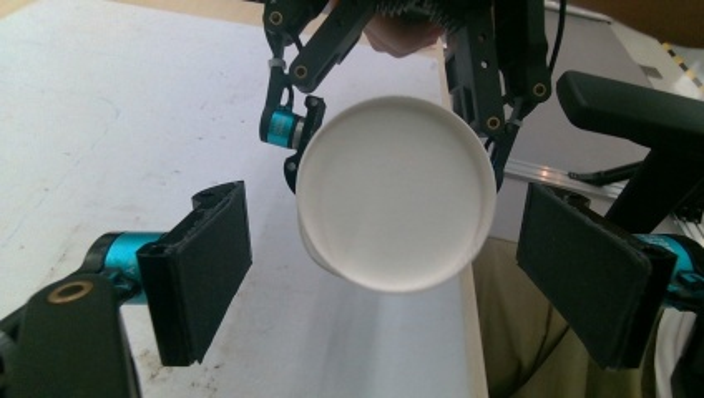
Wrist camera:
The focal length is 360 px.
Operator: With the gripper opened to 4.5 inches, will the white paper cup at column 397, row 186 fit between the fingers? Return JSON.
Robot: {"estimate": true}
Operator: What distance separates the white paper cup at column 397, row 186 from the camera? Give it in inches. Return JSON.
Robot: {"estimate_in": 4.0}
